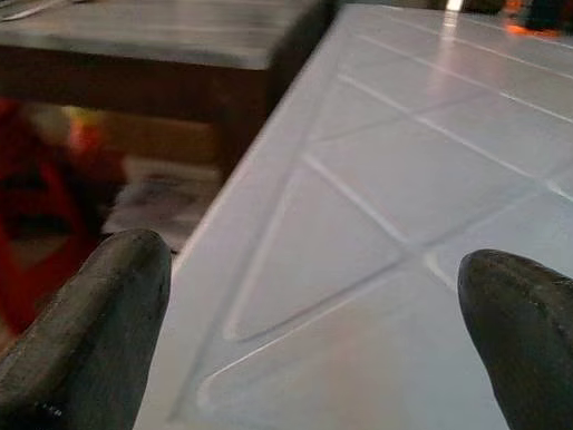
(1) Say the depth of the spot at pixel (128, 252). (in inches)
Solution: 3.3 inches
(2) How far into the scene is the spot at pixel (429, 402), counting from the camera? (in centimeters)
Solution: 13.7 centimeters
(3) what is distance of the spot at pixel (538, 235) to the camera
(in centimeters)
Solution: 21.5 centimeters
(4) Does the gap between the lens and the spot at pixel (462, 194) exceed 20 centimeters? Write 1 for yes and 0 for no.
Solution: 1
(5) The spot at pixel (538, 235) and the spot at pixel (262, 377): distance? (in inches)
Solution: 6.1 inches
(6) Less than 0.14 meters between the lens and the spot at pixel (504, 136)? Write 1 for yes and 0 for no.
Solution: 0
